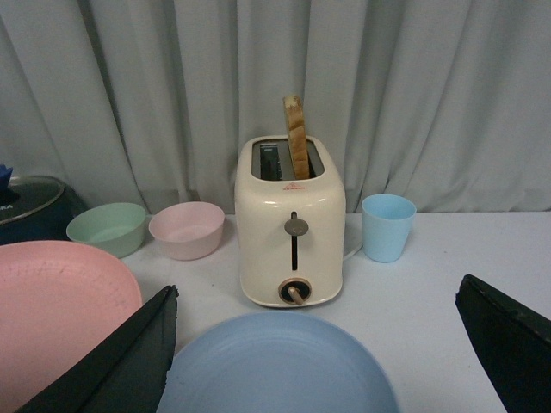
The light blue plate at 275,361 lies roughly 296 millimeters from the fingertips.
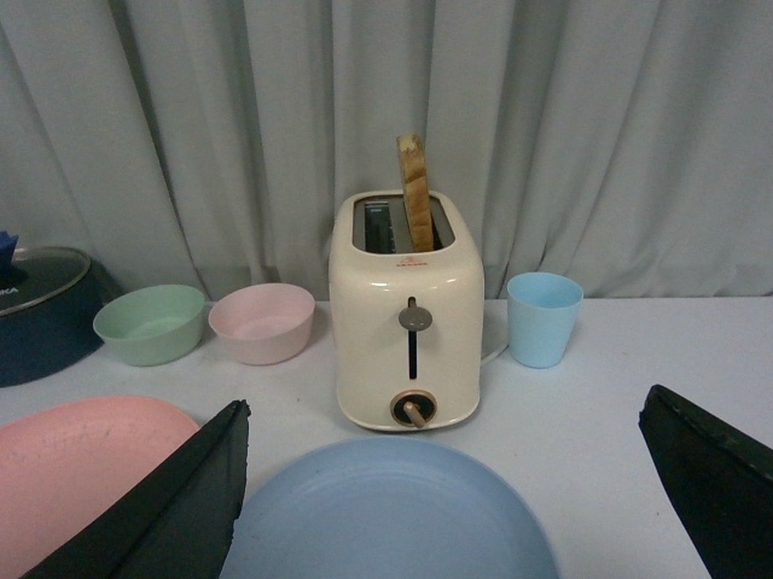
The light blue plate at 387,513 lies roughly 294 millimeters from the fingertips.
